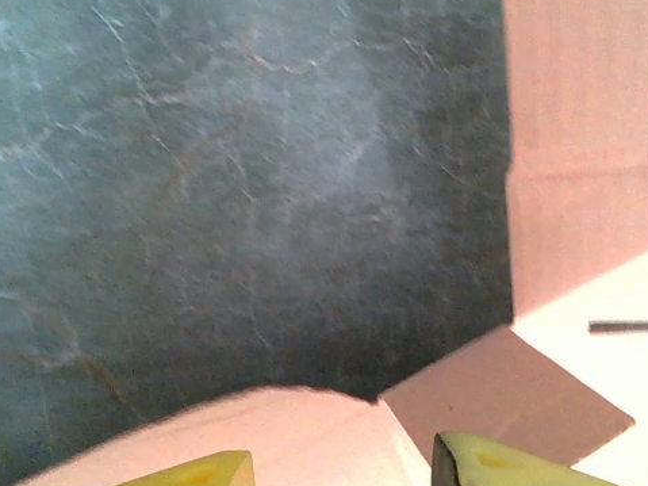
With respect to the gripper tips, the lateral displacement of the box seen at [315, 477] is 9 mm to the left.
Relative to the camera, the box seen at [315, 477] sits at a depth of 192 mm.
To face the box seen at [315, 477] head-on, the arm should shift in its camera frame down.
